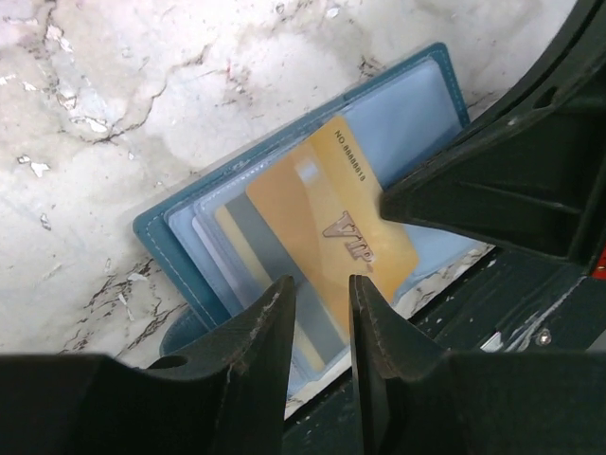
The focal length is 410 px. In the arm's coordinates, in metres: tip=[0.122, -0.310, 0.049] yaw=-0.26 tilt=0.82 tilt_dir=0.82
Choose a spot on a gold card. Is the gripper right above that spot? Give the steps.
Gold card: at (315, 193)
Spot straight below the gripper: (293, 265)
Gap right in the image ~ 0.010 m
Gap up in the image ~ 0.031 m
Image right, in the arm's axes = (cos(yaw), sin(yaw)) = (cos(-0.26), sin(-0.26)) = (0.966, -0.257)
Image up, in the arm's axes = (-sin(yaw), cos(yaw)) = (0.257, 0.966)
Move = gap right * image right + gap up * image up = 0.010 * (0.966, -0.257) + 0.031 * (0.257, 0.966) = (0.018, 0.027) m
New position = tip + move = (0.122, -0.310) + (0.018, 0.027) = (0.140, -0.283) m
Distance to move = sqrt(0.018**2 + 0.027**2) = 0.032 m
Lined up (within 0.02 m)? 0.032 >= 0.02, so no
